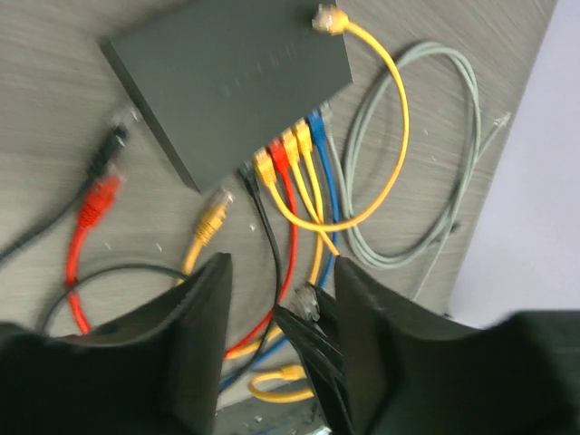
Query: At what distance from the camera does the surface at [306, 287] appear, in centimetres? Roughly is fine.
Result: 18 centimeters or so.
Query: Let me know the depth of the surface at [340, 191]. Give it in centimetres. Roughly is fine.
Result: 35 centimeters.
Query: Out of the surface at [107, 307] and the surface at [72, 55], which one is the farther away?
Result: The surface at [107, 307] is the farther one.
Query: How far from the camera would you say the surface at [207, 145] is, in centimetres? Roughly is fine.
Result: Maybe 22 centimeters.
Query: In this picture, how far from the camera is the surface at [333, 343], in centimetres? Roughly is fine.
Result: Maybe 17 centimeters.
